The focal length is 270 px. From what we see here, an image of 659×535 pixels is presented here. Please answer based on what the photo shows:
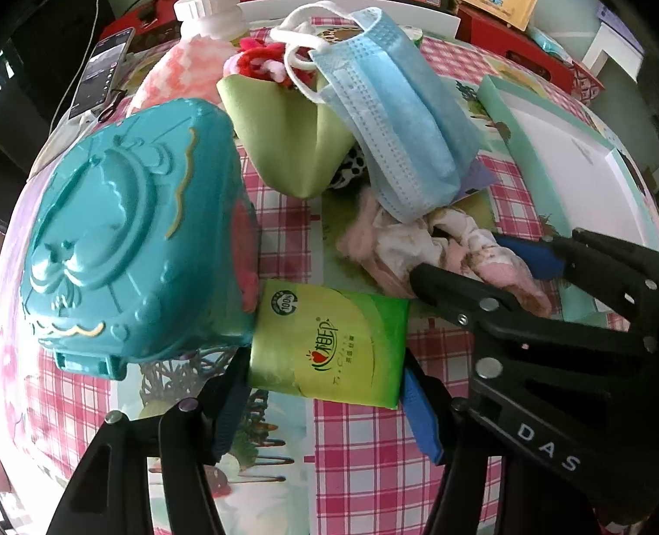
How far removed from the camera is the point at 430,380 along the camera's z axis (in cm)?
8.6

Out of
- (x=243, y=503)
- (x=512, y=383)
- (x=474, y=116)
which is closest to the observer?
(x=512, y=383)

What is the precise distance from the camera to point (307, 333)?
0.320ft

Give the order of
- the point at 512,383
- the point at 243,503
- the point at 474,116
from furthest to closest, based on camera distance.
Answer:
the point at 474,116 → the point at 243,503 → the point at 512,383

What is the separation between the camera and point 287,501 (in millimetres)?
88

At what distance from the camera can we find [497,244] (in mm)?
103

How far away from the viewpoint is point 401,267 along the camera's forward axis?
11.4 centimetres

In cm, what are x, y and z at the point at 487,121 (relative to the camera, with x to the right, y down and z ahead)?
(14.1, -13.3, 18.2)

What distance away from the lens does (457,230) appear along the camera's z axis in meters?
0.11

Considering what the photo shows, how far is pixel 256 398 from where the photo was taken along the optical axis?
10.9 centimetres

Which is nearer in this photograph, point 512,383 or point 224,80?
point 512,383

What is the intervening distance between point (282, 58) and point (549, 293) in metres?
0.20

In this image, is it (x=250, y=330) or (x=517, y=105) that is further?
(x=517, y=105)

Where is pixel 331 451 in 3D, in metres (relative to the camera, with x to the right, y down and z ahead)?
(0.001, 0.083, 0.100)

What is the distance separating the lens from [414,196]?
104 millimetres

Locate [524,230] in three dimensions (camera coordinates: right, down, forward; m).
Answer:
(0.131, -0.027, 0.144)

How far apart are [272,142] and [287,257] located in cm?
5.7

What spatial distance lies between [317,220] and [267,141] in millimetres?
52

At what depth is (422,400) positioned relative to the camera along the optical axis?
0.247 feet

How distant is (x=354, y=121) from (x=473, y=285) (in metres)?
0.07

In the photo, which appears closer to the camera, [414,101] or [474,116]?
[414,101]

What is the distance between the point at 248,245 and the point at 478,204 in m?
0.14

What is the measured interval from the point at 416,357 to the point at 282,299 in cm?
6.9
